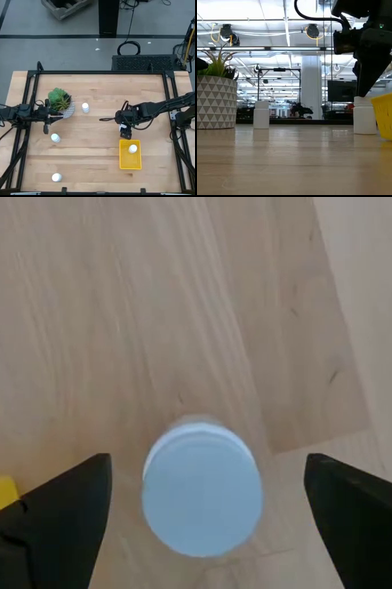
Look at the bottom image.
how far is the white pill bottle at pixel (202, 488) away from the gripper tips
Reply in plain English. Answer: The white pill bottle at pixel (202, 488) sits 1.0 cm from the gripper's fingertips.
